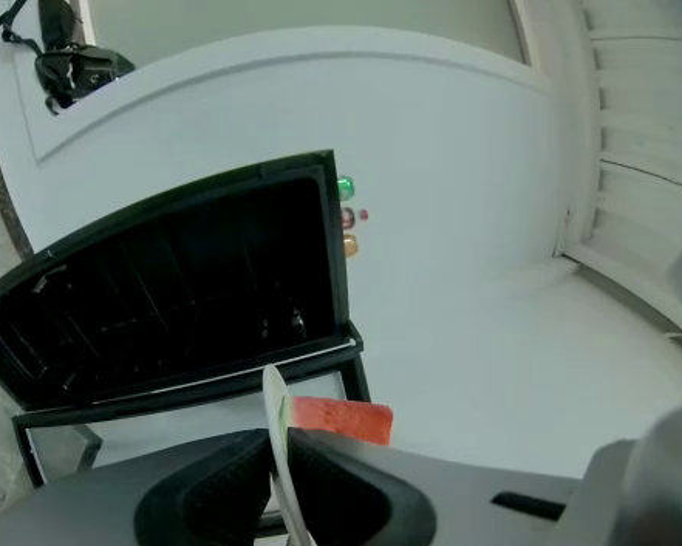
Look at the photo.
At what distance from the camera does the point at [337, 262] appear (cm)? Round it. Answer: 42 cm.
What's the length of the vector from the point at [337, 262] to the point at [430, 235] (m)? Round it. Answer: 0.60 m.
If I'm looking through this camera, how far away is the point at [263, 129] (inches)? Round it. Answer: 24 in.
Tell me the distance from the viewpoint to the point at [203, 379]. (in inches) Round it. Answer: 15 in.
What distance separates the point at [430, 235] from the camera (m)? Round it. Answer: 0.90 m.
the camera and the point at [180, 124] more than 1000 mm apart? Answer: Nope.
